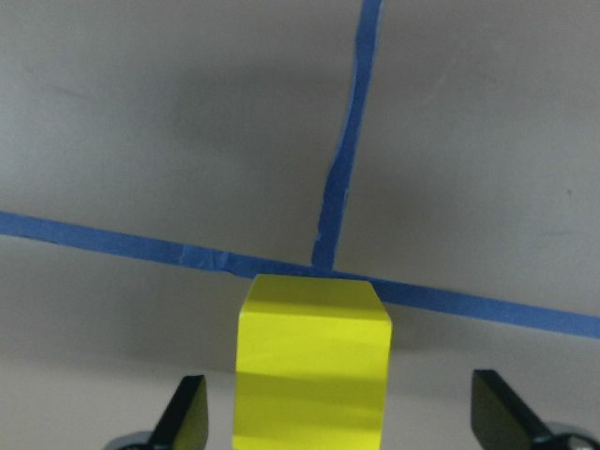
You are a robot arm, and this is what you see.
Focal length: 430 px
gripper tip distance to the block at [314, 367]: 0.020 m
